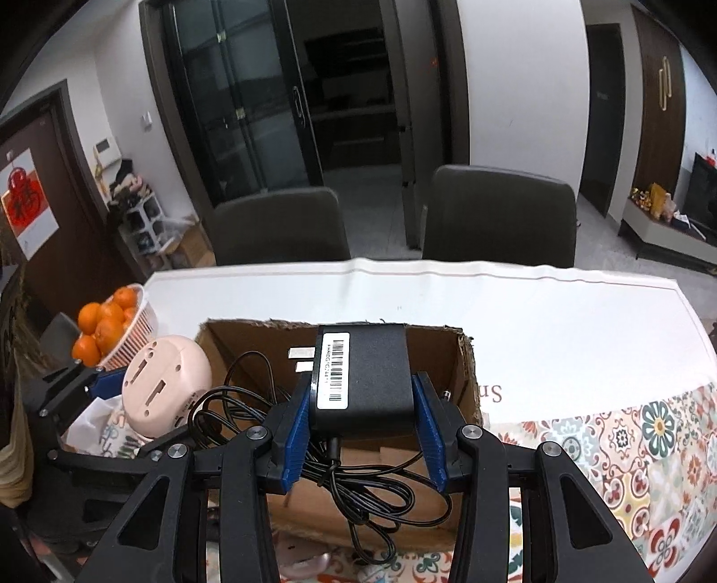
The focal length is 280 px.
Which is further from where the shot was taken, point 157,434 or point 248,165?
point 248,165

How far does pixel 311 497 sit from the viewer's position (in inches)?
9.19

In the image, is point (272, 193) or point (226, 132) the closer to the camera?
point (272, 193)

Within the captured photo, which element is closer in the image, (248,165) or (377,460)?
(377,460)

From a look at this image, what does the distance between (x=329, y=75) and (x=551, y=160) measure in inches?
104.75

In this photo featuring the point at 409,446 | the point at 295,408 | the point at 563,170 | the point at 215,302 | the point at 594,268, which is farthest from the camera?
the point at 594,268

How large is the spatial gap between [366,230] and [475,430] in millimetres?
1959

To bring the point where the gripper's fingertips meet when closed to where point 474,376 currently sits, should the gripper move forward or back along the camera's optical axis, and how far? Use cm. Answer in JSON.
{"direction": "forward", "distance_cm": 3.0}

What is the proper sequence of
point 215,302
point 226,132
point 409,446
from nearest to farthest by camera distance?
point 409,446 < point 215,302 < point 226,132

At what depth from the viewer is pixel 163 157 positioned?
3.765 ft

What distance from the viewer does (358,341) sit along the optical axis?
11.6 cm

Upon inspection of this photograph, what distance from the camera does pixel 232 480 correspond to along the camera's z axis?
0.178 ft

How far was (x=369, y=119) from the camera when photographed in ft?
8.122

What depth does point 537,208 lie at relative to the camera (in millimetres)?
513

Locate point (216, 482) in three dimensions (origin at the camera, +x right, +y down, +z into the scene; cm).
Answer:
(-4.3, 5.1, 6.2)

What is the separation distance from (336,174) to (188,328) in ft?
9.716

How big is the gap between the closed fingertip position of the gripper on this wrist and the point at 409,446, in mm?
176

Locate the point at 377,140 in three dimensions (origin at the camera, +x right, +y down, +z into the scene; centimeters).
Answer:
(15.7, -185.2, 264.1)

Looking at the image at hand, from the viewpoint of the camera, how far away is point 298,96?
0.986 metres

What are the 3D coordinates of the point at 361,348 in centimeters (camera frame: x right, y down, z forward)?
(-0.1, 1.6, 11.4)

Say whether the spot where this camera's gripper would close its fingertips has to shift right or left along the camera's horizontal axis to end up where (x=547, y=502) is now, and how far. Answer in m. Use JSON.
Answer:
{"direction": "right", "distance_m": 0.044}

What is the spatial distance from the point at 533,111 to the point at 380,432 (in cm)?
130.7

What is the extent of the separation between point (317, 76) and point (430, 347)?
3402mm

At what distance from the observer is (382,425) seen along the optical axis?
96 millimetres

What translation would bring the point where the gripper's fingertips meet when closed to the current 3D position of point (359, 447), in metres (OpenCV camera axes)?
(-0.005, 0.114, 0.146)

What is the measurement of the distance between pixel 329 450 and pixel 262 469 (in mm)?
36

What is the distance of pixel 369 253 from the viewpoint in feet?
5.685
